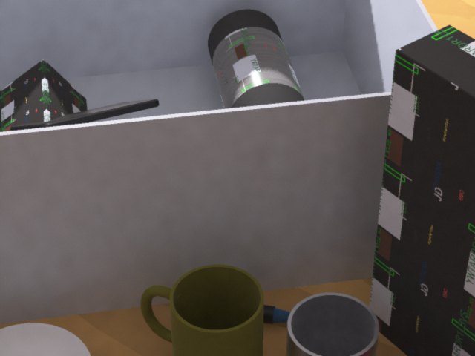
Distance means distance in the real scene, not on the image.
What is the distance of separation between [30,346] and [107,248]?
0.372 ft

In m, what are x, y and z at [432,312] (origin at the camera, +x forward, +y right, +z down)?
(0.946, 0.167, 0.116)

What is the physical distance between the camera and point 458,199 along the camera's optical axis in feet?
2.81

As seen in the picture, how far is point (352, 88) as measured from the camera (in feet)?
4.36

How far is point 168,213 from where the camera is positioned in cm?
98.7

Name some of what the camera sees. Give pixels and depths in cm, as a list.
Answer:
- phone (93, 114): 111.7 cm

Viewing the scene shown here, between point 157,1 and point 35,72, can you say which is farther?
point 157,1

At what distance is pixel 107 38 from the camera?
1.32 metres

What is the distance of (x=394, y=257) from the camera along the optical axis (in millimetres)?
959

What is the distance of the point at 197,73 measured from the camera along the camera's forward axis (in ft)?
4.45

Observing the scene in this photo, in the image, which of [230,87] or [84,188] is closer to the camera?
[84,188]

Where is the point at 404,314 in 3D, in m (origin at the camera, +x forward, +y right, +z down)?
(0.982, 0.148, 0.121)

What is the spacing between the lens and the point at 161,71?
1.36m

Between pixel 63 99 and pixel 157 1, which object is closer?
pixel 63 99

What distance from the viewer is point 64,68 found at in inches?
52.72

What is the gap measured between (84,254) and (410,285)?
0.965 feet

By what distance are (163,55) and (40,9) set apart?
162 millimetres

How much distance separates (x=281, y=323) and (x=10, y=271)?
256 mm
